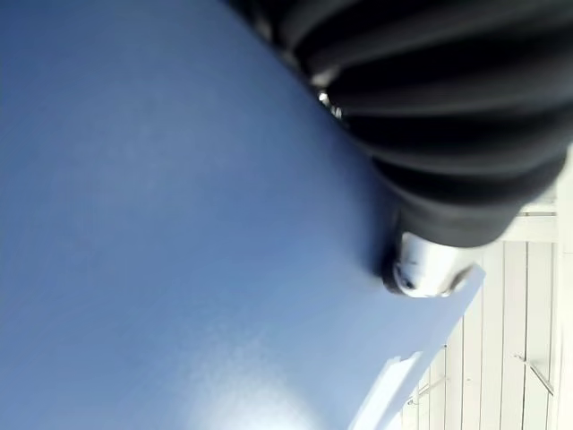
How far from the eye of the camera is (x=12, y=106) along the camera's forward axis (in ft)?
0.123

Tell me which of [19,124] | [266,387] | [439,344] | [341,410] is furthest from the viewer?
[439,344]

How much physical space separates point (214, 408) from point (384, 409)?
9.6 cm

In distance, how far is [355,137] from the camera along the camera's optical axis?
7.1cm

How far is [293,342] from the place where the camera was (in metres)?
0.085

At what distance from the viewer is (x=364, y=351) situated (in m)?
0.110

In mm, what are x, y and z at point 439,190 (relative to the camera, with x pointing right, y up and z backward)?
(34, 8, -64)

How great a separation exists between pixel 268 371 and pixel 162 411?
0.030 meters

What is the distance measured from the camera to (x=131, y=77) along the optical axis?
4.4 centimetres

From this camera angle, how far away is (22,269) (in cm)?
4.3

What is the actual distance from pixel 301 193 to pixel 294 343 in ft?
0.157

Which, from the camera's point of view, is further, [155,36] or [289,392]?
[289,392]

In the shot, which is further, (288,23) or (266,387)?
(266,387)

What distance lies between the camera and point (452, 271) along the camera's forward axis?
3.24 inches

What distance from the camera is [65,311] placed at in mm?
48

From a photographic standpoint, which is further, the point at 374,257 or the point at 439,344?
the point at 439,344

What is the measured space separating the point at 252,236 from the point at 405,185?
0.041 m

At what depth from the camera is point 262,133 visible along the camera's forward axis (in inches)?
2.38

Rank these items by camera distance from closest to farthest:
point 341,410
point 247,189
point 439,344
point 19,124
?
1. point 19,124
2. point 247,189
3. point 341,410
4. point 439,344

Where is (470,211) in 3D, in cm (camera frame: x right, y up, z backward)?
(4.0, 0.2, -6.2)

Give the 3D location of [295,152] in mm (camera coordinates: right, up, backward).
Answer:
(0, 17, -67)

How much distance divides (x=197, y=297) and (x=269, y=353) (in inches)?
1.31
